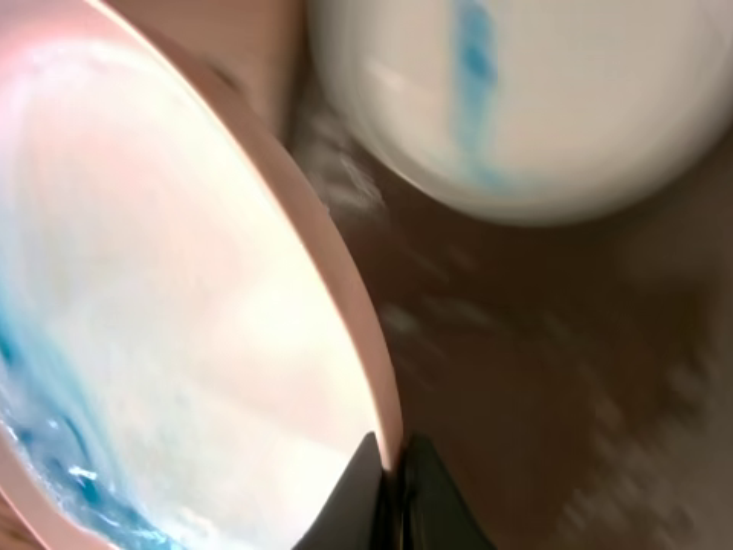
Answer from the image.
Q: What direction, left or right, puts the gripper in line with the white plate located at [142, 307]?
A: left
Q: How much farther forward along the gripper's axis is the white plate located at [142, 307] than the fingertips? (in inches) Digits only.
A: 2.1
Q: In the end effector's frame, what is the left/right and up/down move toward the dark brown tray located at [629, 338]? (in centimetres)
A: 11.5 right, 5.9 down
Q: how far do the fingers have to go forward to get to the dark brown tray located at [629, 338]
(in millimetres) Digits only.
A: 138
